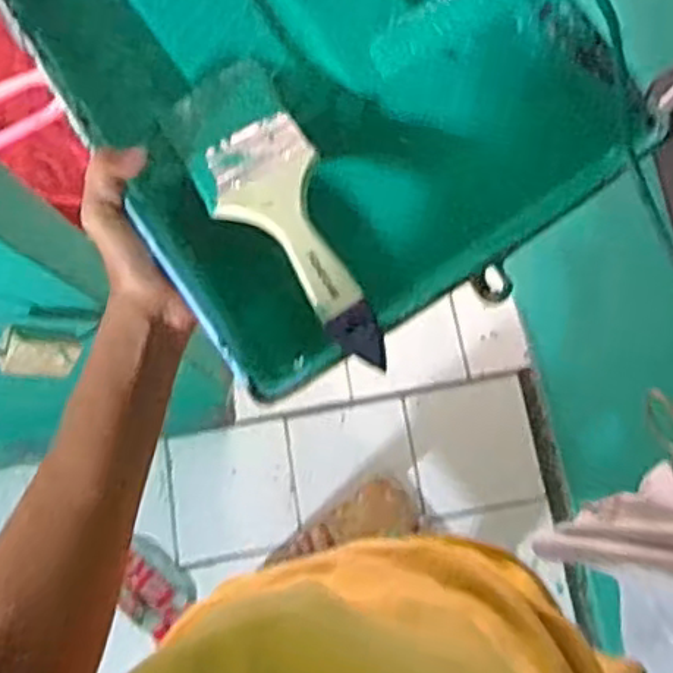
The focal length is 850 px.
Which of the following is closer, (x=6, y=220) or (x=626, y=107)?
(x=626, y=107)

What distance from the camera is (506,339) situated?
7.288ft

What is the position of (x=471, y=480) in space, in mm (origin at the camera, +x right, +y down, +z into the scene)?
(342, 350, 2192)

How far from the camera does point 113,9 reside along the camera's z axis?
0.535 m

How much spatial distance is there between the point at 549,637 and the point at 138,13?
1.498ft

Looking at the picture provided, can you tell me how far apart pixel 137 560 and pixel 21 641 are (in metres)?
1.816

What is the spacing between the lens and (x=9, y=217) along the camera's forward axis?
1.137 metres

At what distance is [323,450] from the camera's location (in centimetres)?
224.1

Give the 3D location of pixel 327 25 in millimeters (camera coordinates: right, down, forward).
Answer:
(-6, -205, 537)

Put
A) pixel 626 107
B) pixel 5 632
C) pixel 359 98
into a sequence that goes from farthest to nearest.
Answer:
pixel 359 98, pixel 626 107, pixel 5 632

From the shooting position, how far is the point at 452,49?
524mm

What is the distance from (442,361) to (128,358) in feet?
5.910

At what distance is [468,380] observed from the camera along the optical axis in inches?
87.92

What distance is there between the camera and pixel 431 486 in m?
2.208

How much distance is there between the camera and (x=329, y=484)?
2.233 meters

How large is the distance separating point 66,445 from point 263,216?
0.165m

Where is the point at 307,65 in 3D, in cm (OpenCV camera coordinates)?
(-1.9, -17.8, 53.8)

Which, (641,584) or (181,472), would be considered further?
(181,472)

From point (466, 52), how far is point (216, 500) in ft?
6.046

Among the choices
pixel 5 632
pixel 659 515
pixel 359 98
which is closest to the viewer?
pixel 5 632

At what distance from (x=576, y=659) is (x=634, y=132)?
30.4 cm

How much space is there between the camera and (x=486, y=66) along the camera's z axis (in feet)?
1.700

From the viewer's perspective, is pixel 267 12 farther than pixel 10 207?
No
